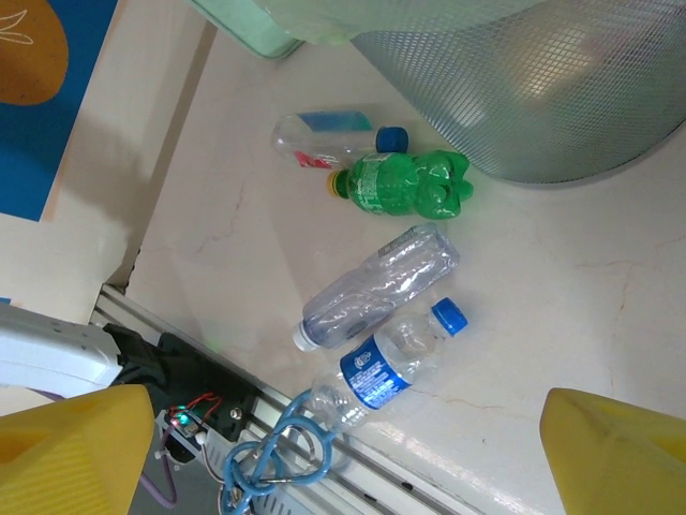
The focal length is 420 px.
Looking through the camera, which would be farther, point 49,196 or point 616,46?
point 49,196

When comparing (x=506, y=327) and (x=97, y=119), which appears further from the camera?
(x=97, y=119)

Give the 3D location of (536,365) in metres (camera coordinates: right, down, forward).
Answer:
(0.159, 0.087, 0.340)

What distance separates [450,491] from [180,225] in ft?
1.693

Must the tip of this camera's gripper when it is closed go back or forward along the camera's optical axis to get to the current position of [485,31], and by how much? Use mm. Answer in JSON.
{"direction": "forward", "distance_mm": 81}

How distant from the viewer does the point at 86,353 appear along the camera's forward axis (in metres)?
0.389

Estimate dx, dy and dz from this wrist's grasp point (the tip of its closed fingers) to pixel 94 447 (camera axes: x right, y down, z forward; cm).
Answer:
(-4.5, 0.0, -2.0)

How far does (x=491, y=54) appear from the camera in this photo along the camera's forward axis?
190 mm

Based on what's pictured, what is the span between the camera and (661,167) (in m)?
0.321

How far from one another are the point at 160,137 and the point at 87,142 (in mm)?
125

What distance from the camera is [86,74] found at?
64.0cm

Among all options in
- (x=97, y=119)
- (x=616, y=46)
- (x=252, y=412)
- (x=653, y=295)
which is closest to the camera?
(x=616, y=46)

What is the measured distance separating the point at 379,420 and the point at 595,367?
193mm

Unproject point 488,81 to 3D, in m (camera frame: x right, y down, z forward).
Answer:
(0.075, -0.090, 0.213)

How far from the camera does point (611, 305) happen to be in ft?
1.052

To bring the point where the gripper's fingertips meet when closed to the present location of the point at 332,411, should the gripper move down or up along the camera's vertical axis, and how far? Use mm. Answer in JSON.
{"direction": "down", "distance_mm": 102}

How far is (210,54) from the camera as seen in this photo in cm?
70.9

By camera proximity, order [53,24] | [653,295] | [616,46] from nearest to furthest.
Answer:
[616,46] < [653,295] < [53,24]

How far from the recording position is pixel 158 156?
76.3 centimetres

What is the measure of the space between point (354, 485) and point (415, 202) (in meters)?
0.277

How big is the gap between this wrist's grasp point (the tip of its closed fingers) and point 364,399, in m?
0.281

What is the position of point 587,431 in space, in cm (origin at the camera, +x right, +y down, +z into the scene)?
(4.7, 3.3, 7.9)

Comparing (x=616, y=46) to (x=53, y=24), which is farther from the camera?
(x=53, y=24)

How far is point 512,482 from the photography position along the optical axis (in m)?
0.332

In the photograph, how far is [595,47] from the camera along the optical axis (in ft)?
0.618

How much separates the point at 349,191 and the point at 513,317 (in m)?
0.195

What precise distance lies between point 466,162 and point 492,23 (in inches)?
8.07
